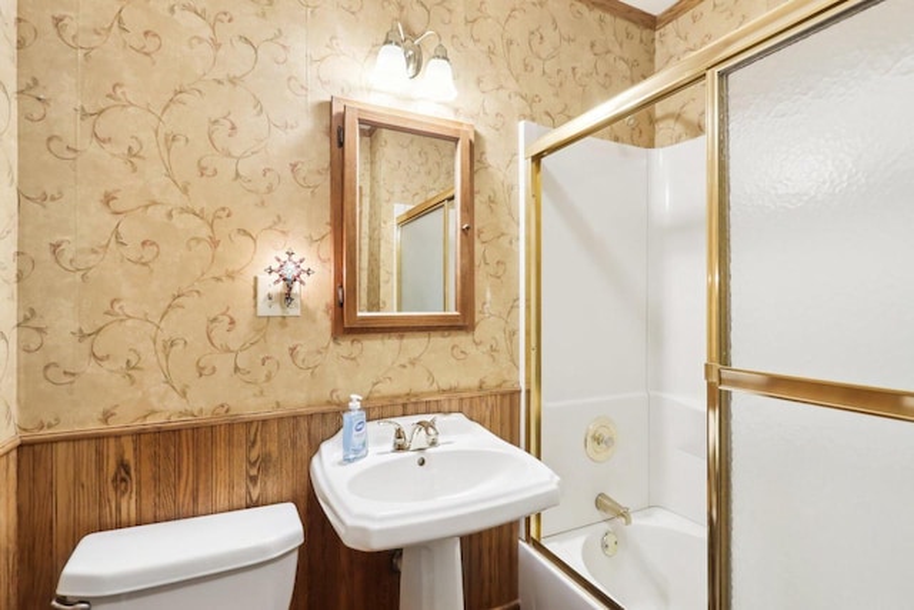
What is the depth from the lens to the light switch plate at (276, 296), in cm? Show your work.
Opposite edges: (254, 296), (301, 296)
Real size across the line of sight ≈ 13.3 cm
Size in the image = 301 - 254 = 47 px
Focal length ≈ 440 px
Distance from the camera = focal length · real size / size in the image = 440 · 13.3 / 47 = 124.5 cm
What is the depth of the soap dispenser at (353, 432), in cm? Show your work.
Opposite edges: (353, 394), (355, 461)
Real size across the line of sight ≈ 18.6 cm
Size in the image = √((355 - 353)² + (461 - 394)²) = 67 px
Distance from the camera = focal length · real size / size in the image = 440 · 18.6 / 67 = 122.1 cm
